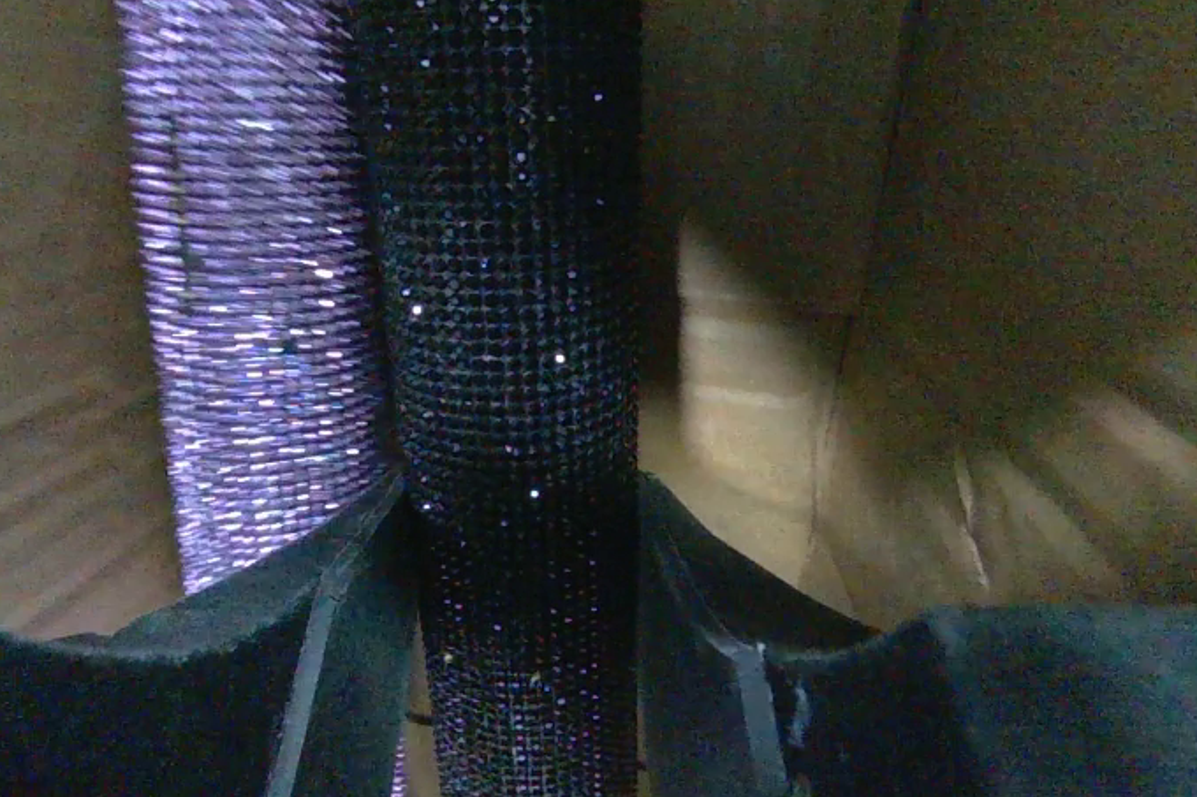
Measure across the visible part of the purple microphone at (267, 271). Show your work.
True span ≈ 3.7 cm
Endpoints: (147, 282), (362, 263)
Span in pixels = sqrt((362 - 147)^2 + (282 - 263)^2) = 216 px
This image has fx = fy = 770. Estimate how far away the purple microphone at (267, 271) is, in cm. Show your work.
Depth = focal length * true span / span in pixels = 770 * 3.7 / 216 = 13.2 cm
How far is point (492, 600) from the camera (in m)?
0.12
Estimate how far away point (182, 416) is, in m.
0.14
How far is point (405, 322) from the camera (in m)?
0.12
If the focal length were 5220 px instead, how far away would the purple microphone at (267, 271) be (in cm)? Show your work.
Depth = focal length * true span / span in pixels = 5220 * 3.7 / 216 = 89.4 cm
